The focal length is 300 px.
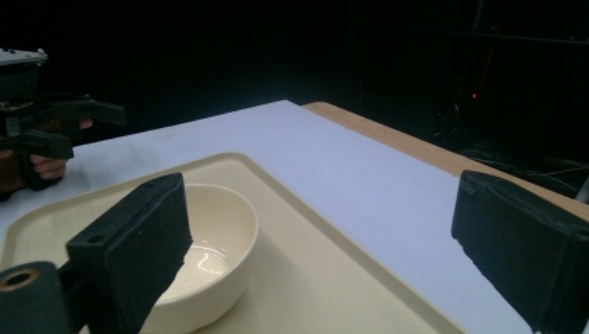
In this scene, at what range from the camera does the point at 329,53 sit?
1.13 metres

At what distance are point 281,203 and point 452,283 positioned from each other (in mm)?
181

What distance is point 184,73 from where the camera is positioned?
69.1 centimetres

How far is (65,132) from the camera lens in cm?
37.6

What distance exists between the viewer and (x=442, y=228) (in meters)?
0.31

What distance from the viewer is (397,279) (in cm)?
23.6

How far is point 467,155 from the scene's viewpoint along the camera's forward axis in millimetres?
1822

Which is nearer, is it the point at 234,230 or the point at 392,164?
the point at 234,230

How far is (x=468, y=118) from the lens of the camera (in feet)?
6.14

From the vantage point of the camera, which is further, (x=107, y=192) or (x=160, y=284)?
(x=107, y=192)

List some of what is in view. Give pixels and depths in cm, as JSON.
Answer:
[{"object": "bowl", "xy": [209, 253], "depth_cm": 28.0}]

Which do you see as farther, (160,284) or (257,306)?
(257,306)

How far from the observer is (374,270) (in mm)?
251

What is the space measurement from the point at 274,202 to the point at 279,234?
53mm

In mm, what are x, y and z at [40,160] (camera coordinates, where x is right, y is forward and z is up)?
(-300, 356, 7)

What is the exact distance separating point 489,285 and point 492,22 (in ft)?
5.76

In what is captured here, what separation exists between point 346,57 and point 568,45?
70.1 cm

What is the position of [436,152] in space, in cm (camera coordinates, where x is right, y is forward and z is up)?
(23.2, 49.0, 2.3)
